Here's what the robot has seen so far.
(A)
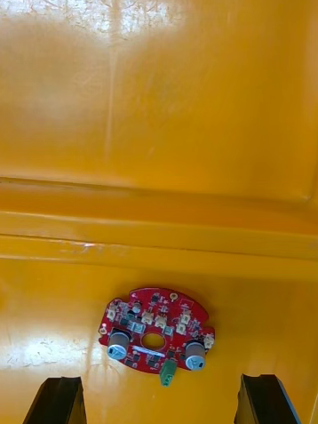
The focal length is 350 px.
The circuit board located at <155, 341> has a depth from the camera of 28.6 cm.
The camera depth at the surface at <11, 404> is 31.2 cm.
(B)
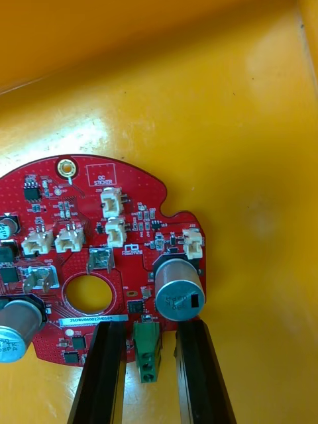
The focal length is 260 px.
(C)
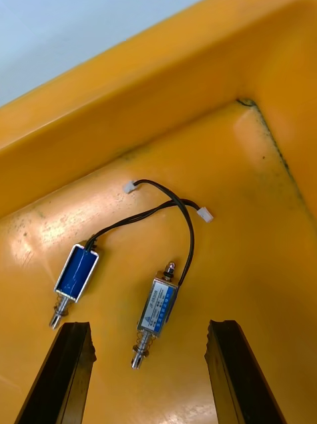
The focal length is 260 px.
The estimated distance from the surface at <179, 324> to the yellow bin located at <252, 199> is 8.4 cm.
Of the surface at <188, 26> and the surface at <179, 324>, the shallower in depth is the surface at <188, 26>.
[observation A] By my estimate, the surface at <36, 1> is 22.9 cm from the camera.
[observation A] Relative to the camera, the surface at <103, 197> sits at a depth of 24.2 cm.
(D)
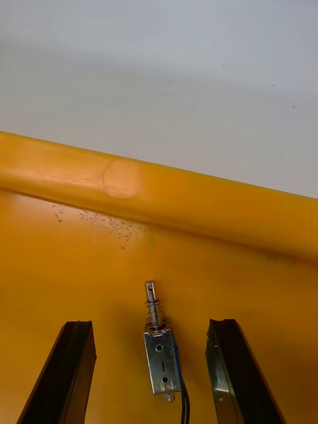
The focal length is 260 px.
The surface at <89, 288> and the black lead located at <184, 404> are 7.8 cm apart.
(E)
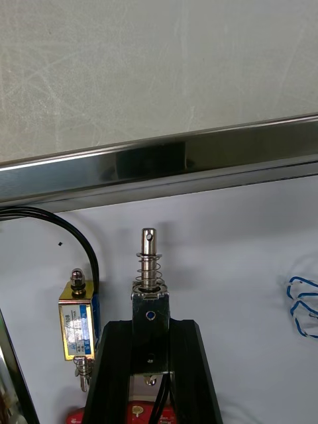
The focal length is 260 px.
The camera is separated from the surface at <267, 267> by 11.7 cm.
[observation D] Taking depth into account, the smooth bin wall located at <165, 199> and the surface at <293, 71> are 12.8 cm apart.
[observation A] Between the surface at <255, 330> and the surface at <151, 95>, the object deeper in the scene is the surface at <255, 330>.
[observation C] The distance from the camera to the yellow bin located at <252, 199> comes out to 15.2 cm.
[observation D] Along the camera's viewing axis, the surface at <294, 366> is 13.3 cm out.
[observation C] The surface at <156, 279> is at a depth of 14.1 cm.
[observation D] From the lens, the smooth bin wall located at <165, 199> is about 7.7 cm away.
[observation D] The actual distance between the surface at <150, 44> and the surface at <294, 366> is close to 19.6 cm.
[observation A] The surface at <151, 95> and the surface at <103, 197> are 7.7 cm apart.
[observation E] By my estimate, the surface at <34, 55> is 9.7 cm from the camera.
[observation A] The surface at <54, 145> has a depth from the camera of 25.2 cm.
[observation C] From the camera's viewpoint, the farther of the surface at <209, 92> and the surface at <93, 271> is the surface at <93, 271>.
